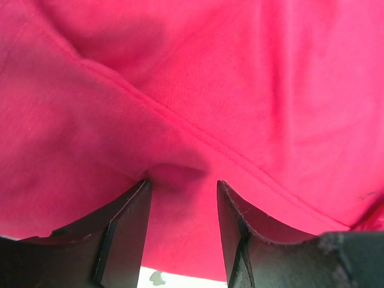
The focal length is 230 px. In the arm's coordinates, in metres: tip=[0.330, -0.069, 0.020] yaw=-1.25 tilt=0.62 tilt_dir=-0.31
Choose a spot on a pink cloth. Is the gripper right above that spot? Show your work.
Pink cloth: at (198, 90)
Going straight down, the gripper lands at: (179, 179)
Error right in the picture ≈ 0.014 m
Error up in the picture ≈ 0.057 m
Picture right, in the arm's axes = (cos(yaw), sin(yaw)) = (cos(-1.25), sin(-1.25)) = (0.315, -0.949)
Picture up, in the arm's axes = (-sin(yaw), cos(yaw)) = (0.949, 0.315)
Move = error right · picture right + error up · picture up = 0.014 · (0.315, -0.949) + 0.057 · (0.949, 0.315) = (0.059, 0.005) m
Target = tip + move = (0.330, -0.069) + (0.059, 0.005) = (0.389, -0.064) m
Length of the move = √(0.059² + 0.005²) = 0.059 m
Lined up (within 0.02 m)? 0.059 ≥ 0.02, so no
